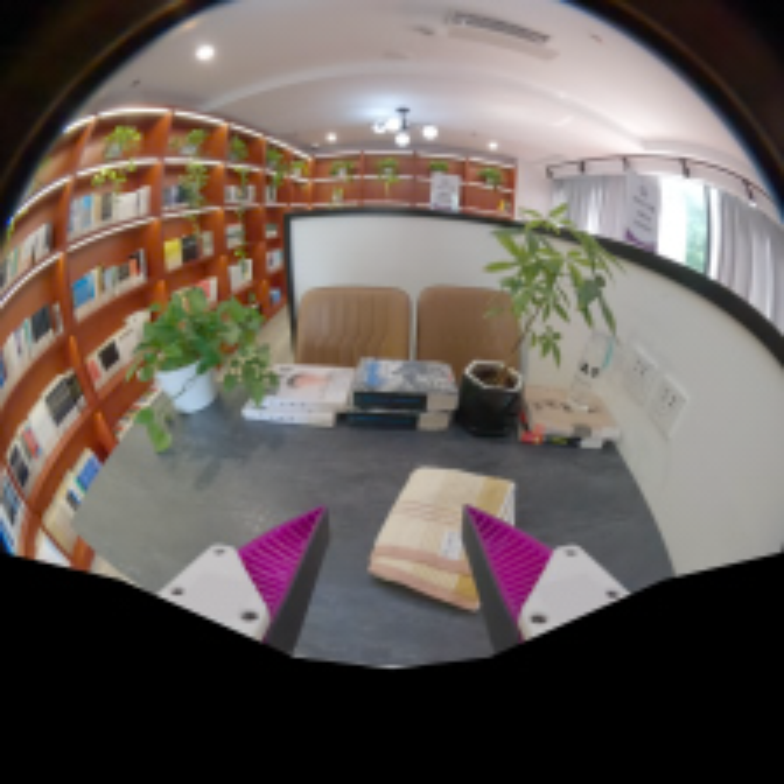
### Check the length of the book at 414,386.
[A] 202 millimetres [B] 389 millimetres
A

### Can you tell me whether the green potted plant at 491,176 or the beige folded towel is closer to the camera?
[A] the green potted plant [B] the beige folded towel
B

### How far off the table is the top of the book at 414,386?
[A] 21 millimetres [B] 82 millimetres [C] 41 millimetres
B

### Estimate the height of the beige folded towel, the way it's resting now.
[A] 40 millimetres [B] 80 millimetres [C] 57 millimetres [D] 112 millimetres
C

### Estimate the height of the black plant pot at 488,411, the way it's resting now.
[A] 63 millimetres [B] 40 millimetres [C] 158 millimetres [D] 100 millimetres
D

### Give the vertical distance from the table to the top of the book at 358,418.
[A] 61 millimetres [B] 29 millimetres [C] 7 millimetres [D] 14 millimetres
B

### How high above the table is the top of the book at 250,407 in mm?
21 millimetres

